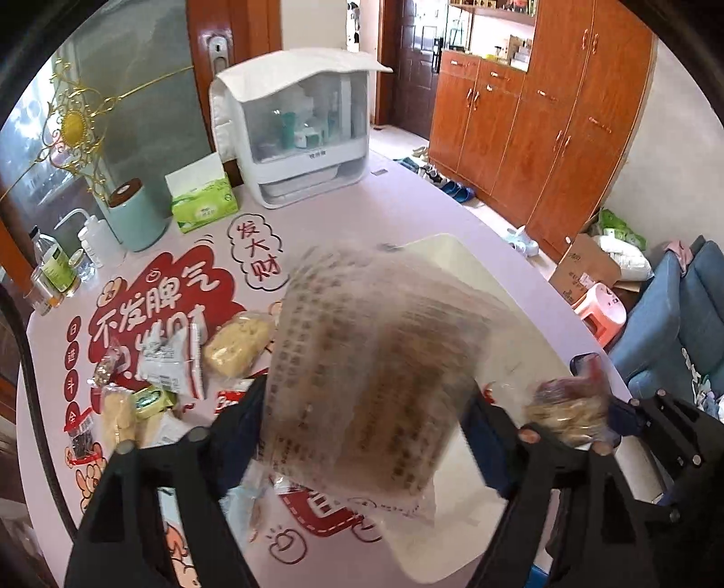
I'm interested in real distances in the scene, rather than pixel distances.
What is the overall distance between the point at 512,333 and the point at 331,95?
478 millimetres

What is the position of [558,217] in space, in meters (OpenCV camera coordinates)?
(1.205, -0.543, 1.314)

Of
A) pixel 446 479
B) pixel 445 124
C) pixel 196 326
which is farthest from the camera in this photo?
pixel 445 124

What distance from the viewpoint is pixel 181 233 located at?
47.6 cm

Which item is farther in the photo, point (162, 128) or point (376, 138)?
point (376, 138)

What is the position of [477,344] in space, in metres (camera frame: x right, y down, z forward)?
(0.036, 0.012, 0.080)

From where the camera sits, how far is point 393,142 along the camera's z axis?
2.411m

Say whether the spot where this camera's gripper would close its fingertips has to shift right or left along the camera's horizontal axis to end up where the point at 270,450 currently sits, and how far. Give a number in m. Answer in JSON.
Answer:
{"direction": "left", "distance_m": 0.032}

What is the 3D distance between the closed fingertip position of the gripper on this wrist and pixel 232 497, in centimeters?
20.4

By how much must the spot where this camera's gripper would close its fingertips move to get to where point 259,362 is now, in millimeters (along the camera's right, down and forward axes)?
(-124, 34, 196)

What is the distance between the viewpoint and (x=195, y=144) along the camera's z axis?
18.51 inches

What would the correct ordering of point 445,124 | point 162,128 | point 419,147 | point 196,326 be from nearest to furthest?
point 196,326 < point 162,128 < point 445,124 < point 419,147

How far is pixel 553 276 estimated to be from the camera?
1334 millimetres

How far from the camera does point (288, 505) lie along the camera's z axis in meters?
0.231

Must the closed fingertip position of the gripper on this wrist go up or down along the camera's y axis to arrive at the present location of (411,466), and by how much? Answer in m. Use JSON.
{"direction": "down", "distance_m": 0.019}

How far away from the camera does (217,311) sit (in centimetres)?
37.0

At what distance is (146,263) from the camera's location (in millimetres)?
430

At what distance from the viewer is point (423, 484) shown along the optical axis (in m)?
0.081

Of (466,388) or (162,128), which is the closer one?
(466,388)

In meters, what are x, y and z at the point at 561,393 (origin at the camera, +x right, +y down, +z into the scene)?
(0.116, 0.050, 0.124)

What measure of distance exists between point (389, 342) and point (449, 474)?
256 millimetres

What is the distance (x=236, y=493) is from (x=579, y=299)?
1619 mm

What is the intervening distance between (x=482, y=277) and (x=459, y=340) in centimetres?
26.8

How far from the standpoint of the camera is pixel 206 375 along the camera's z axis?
31.1cm

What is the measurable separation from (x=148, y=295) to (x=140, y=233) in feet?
0.513

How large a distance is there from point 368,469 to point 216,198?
54.1 centimetres

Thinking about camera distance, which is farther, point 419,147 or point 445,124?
point 419,147
